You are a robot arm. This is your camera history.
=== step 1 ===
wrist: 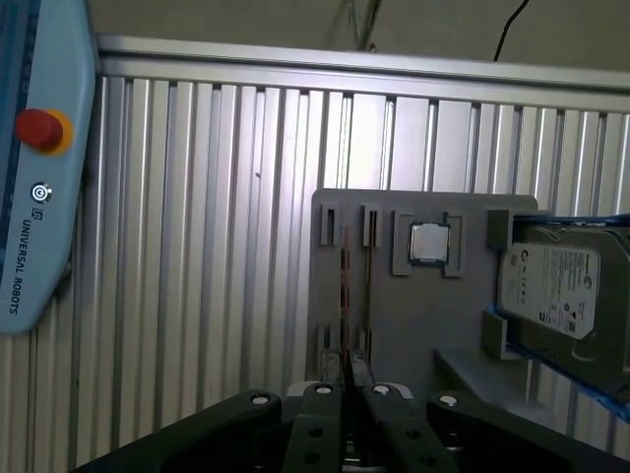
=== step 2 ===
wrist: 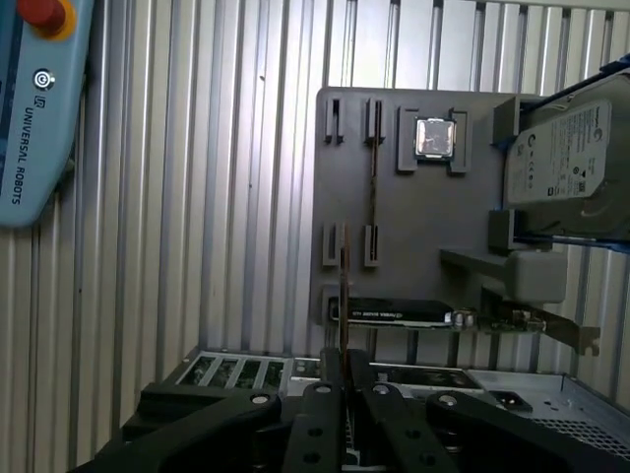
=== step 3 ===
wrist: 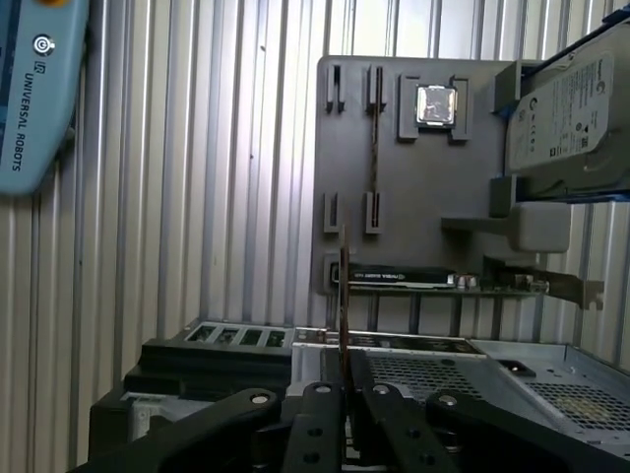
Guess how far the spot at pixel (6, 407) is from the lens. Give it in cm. 36.4 cm.
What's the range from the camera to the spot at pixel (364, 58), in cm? 34.3 cm.
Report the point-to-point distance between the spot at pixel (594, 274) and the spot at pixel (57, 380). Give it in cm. 51.6 cm.
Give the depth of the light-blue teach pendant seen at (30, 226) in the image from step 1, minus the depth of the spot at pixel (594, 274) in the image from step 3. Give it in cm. -5.2 cm.
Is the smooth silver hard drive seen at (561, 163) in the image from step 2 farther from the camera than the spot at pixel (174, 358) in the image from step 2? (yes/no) No.
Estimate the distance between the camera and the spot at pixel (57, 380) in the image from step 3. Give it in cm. 36.2 cm.
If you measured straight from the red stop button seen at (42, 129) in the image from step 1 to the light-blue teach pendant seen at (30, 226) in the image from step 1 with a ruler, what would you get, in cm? 8.0 cm.
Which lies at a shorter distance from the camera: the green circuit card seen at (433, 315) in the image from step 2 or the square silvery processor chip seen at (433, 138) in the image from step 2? The green circuit card.
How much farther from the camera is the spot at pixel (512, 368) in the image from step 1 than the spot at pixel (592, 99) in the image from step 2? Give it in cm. 11.4 cm.
